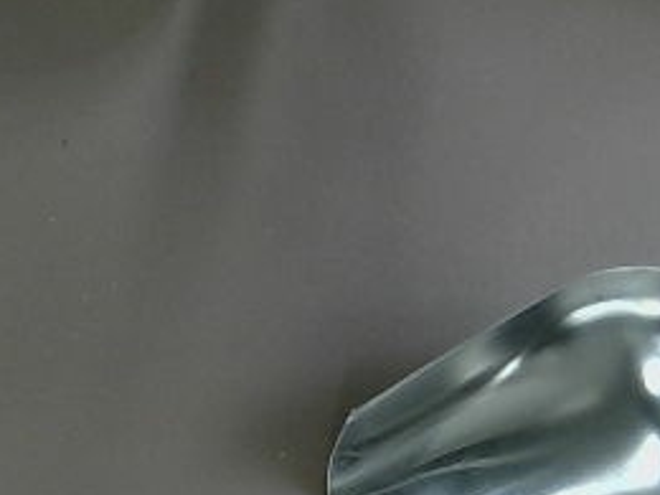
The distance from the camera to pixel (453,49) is 17.4 inches.
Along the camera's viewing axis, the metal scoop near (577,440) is 14.9 inches out.
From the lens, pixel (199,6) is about 17.0 inches away.
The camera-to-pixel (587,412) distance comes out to 15.0 inches.
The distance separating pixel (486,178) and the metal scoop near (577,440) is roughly 4.1 inches.
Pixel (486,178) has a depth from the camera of 17.0 inches.
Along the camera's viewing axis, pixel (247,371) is 15.8 inches out.
